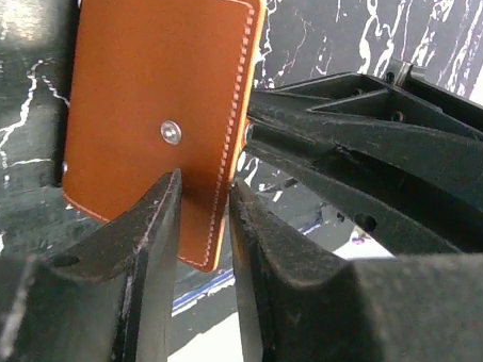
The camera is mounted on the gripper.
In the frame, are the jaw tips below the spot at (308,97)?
Yes.
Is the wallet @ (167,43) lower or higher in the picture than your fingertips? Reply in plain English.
In the picture, the wallet @ (167,43) appears higher than the fingertips.
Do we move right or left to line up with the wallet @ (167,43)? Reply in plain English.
Compared with the jaws, the wallet @ (167,43) is off to the left.
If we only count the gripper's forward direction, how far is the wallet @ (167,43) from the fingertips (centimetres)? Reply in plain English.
In the gripper's forward direction, the gap from the tips to the wallet @ (167,43) measures 3.4 cm.
